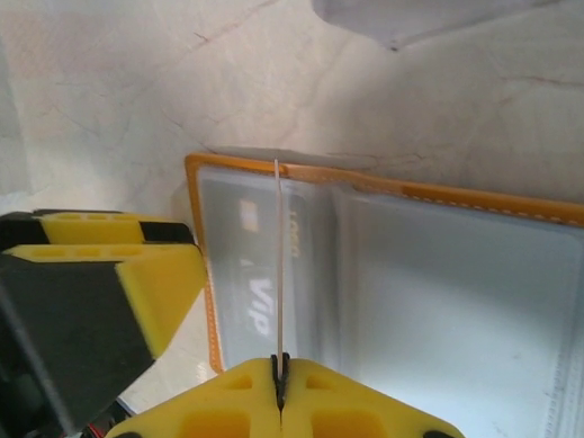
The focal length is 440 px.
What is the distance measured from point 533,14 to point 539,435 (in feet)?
0.318

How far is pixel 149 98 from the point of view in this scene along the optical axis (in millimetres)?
194

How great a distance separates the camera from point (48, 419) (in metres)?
0.137

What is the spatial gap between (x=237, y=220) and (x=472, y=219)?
0.306 ft

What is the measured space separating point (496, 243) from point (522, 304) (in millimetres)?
15

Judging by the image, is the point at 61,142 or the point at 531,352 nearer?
the point at 531,352

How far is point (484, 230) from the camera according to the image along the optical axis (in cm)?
10.5

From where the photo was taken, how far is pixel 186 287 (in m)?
0.158

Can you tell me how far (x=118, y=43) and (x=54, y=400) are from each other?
0.151m

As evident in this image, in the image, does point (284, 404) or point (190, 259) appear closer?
point (284, 404)

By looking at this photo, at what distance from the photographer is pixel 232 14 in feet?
0.474

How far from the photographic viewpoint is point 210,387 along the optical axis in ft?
0.250

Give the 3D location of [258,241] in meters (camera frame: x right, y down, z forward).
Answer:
(-0.013, 0.009, 0.168)

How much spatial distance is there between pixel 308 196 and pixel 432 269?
43 millimetres

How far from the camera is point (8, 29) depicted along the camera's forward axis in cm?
28.7

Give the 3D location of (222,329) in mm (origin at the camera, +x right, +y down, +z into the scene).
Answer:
(-33, 53, 210)

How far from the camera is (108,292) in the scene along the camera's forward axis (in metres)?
0.133

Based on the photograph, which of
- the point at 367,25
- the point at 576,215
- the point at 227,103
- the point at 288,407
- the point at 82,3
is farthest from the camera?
the point at 82,3

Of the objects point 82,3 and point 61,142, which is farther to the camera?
point 61,142

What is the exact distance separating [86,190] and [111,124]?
0.234 feet

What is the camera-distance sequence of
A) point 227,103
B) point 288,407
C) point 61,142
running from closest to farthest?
point 288,407
point 227,103
point 61,142

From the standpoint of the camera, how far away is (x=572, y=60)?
0.087 meters

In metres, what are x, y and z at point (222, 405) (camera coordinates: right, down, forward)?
(-0.011, 0.030, 0.071)
